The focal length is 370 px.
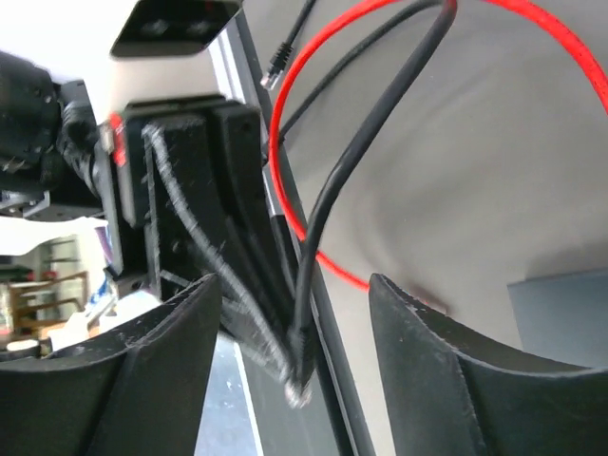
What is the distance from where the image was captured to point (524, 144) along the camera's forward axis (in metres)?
0.199

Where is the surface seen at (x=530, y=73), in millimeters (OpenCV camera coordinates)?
(121, -84, 196)

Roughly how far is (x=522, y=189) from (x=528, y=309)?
0.065 m

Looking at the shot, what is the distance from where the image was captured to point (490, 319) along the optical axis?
21.6cm

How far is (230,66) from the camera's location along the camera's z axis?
16.48 inches

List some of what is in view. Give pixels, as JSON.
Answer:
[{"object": "looping red cable", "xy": [275, 142]}]

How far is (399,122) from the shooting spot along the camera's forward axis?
260 millimetres

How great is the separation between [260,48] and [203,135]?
280 mm

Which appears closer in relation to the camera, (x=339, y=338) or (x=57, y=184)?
(x=57, y=184)

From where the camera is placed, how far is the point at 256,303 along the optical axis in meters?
0.164

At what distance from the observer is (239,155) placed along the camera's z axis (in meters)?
0.165

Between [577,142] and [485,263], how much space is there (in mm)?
77

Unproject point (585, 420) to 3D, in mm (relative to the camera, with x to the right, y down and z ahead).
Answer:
(32, 22, 42)

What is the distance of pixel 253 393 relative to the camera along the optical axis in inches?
16.08

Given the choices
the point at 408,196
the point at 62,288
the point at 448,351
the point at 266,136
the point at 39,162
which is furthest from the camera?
the point at 62,288

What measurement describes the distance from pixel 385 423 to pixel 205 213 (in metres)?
0.221

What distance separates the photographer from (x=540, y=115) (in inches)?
7.61

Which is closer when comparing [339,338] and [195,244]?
[195,244]
